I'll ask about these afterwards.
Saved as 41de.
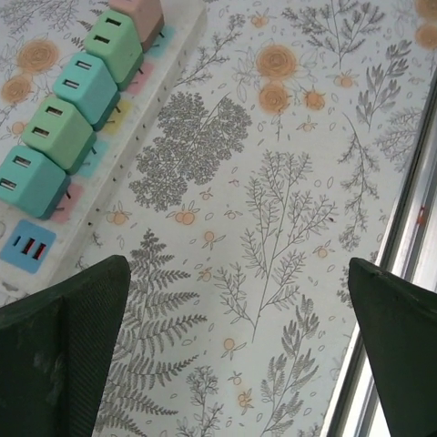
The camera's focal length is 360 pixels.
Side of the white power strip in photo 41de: left.
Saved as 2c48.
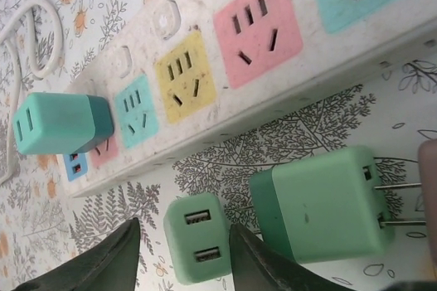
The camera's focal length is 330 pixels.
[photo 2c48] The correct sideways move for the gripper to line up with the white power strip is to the right.
